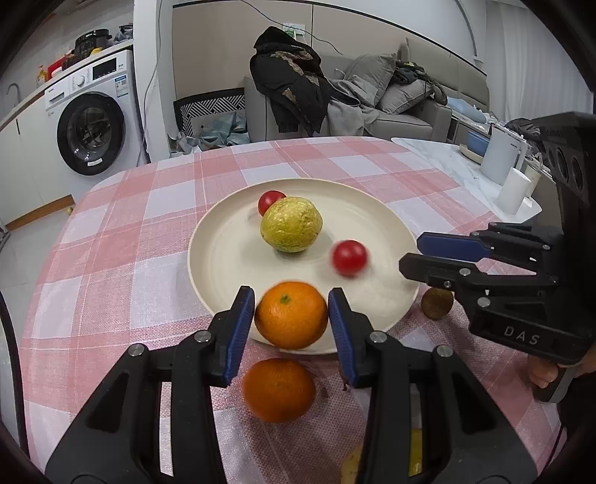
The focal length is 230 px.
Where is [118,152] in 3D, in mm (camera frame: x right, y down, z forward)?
(-931, -435, 914)

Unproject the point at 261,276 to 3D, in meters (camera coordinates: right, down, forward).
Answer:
(-0.024, 0.035, 0.182)

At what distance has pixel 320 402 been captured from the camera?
0.11 meters

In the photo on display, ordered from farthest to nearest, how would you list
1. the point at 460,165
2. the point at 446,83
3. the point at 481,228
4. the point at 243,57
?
the point at 446,83
the point at 243,57
the point at 460,165
the point at 481,228

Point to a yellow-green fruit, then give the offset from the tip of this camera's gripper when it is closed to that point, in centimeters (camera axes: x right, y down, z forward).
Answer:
(291, 225), offset (0.0, -4.1, 4.1)

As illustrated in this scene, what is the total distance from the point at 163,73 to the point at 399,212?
141.5 cm

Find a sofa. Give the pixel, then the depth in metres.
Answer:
(402, 126), 1.217 metres

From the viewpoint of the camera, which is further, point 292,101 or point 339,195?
point 292,101

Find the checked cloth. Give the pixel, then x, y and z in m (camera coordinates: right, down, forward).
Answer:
[112,242], at (-0.209, 0.011, 0.207)

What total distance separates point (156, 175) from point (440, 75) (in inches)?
113.65

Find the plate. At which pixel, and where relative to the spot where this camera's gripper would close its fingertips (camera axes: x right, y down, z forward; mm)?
(224,257), offset (-59, -13, 63)

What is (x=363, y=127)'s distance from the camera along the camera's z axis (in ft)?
3.70

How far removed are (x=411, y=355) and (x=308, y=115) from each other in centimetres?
102.8

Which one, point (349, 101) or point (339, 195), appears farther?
point (349, 101)

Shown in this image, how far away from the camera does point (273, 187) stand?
25.1 centimetres

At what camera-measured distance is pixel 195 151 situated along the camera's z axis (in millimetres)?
1124

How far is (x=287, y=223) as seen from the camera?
0.562 ft

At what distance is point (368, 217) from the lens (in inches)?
9.13

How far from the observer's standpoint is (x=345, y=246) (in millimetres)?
172

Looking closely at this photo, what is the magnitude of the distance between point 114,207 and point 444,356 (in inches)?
14.90

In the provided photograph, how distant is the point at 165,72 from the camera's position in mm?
970
